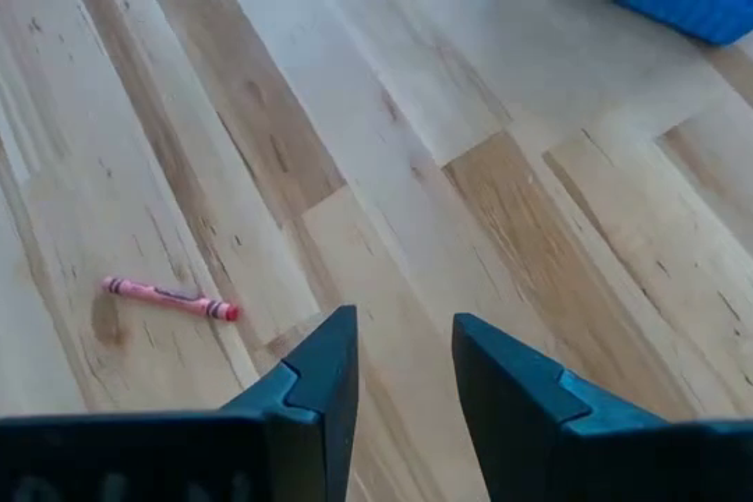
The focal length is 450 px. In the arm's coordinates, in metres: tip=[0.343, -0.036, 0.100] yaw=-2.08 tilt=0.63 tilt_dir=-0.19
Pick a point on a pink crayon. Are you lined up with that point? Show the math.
Pink crayon: at (200, 306)
Spot straight below the gripper: (447, 343)
Gap right in the image ≈ -0.125 m
Gap up in the image ≈ 0.018 m
Image right, in the arm's axes = (cos(yaw), sin(yaw)) = (cos(-2.08), sin(-2.08)) = (-0.487, -0.873)
Image up, in the arm's axes = (-sin(yaw), cos(yaw)) = (0.873, -0.487)
Move = gap right × image right + gap up × image up = -0.125 × (-0.487, -0.873) + 0.018 × (0.873, -0.487) = (0.077, 0.100) m
Target = tip + move = (0.343, -0.036) + (0.077, 0.100) = (0.420, 0.064) m
Distance to move = √(0.077² + 0.100²) = 0.126 m
Lined up (within 0.02 m)? 0.126 ≥ 0.02, so no
